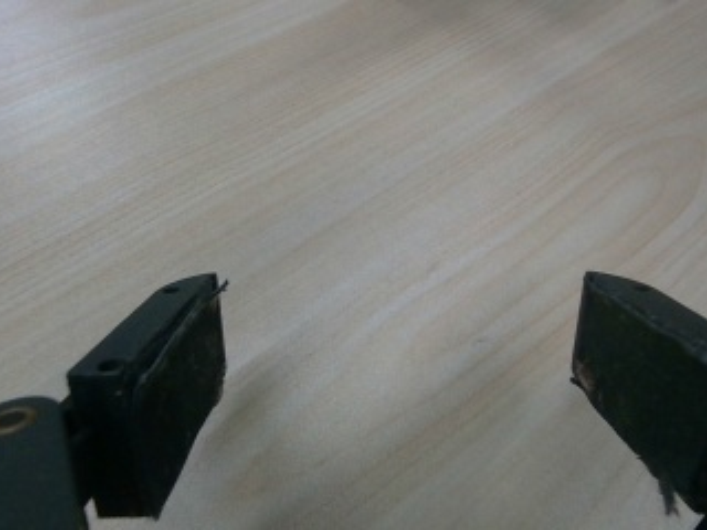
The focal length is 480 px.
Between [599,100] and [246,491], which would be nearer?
[246,491]

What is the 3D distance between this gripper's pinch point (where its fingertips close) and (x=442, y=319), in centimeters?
1.7

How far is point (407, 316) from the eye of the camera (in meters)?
0.12

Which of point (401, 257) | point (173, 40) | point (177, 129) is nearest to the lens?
point (401, 257)

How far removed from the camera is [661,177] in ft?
0.49

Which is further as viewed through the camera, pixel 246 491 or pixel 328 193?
pixel 328 193

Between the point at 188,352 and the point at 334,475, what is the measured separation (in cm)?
4.7

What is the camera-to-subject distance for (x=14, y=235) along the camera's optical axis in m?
0.13

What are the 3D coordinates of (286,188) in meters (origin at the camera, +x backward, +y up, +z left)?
(-0.143, 0.023, 0.020)

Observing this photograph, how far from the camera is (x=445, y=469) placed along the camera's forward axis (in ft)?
0.35

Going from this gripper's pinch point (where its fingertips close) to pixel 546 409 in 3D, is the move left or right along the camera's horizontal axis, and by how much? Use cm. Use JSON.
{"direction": "right", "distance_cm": 3.4}

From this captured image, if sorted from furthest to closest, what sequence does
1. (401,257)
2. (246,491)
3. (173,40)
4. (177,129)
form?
(173,40), (177,129), (401,257), (246,491)

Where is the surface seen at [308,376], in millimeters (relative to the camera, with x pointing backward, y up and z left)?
(-116, -27, 11)

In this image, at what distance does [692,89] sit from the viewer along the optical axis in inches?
6.75

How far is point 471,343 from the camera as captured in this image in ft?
0.40

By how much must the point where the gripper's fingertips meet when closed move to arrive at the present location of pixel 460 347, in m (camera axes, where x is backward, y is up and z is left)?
(-0.007, -0.013, -0.015)

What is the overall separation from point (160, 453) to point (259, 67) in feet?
0.46

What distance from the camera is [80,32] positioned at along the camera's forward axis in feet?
0.58

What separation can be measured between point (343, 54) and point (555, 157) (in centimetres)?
8.3

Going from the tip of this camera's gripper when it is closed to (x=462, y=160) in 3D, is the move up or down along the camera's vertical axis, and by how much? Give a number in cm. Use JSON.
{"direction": "up", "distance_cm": 4.1}

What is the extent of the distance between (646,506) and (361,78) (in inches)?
5.85

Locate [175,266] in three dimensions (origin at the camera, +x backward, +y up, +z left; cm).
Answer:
(-12.9, 0.0, 4.8)

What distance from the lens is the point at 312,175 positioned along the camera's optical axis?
0.15 m

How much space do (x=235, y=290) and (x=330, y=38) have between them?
0.351 feet

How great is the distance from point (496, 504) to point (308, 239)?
80 mm

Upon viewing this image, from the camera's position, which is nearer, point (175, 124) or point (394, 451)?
point (394, 451)

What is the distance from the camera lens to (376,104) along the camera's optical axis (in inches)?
6.37
